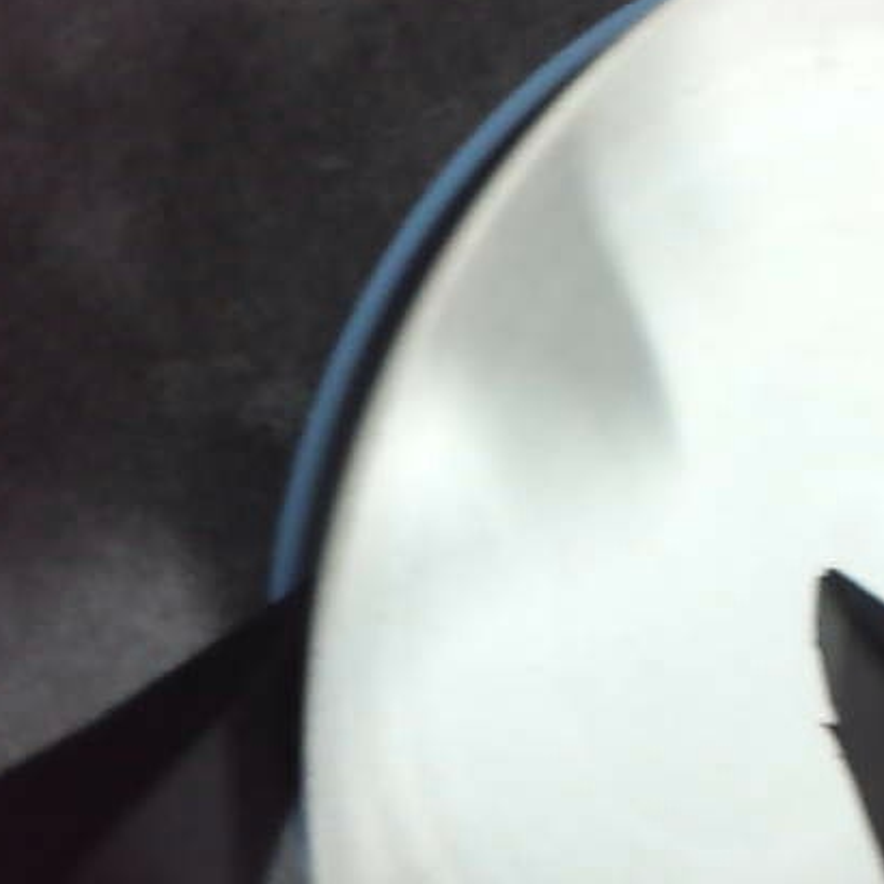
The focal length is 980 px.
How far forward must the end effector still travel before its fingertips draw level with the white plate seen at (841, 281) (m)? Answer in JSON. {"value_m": 0.070}
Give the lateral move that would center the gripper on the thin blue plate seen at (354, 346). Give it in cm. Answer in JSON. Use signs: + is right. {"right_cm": -3.3}
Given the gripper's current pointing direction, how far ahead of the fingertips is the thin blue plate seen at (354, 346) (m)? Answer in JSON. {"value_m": 0.029}
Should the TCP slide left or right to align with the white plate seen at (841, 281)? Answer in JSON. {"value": "right"}
